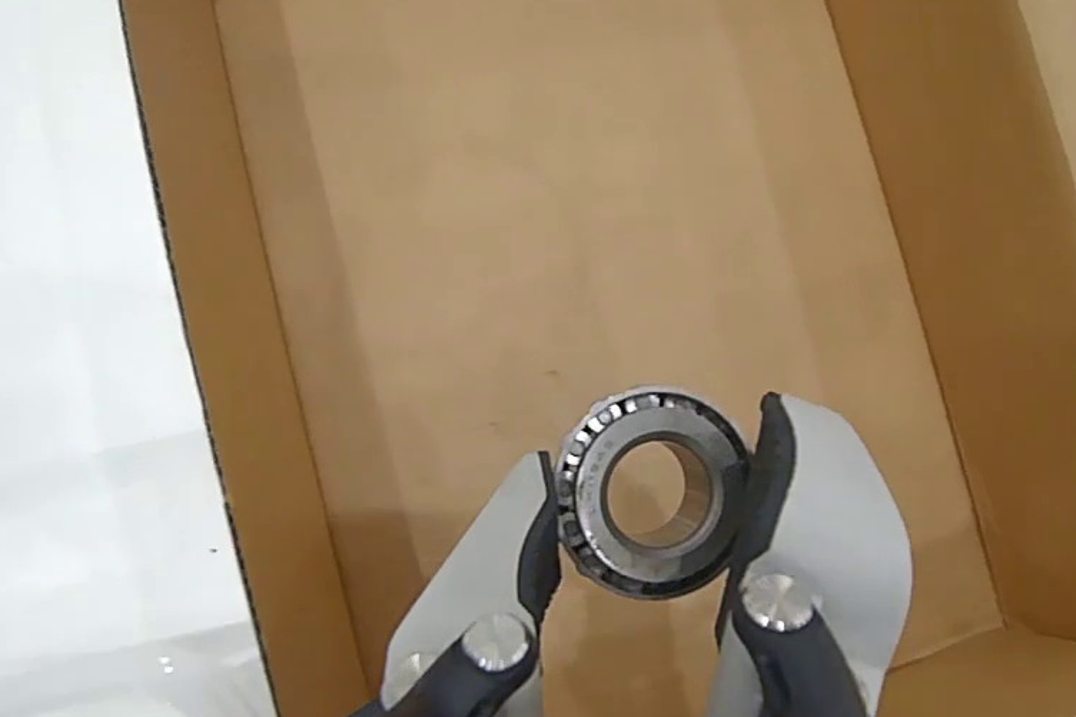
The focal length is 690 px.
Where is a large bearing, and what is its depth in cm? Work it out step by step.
Location: (666, 560)
Edge pixels: (628, 594), (669, 389)
Size in the image = sqrt((669 - 628)^2 + (594 - 389)^2) = 209 px
True size: about 3.9 cm
Depth = focal length * true size / size in the image = 690 * 3.9 / 209 = 12.9 cm
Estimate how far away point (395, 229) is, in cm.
21.1
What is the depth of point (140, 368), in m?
0.207
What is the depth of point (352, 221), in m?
0.210
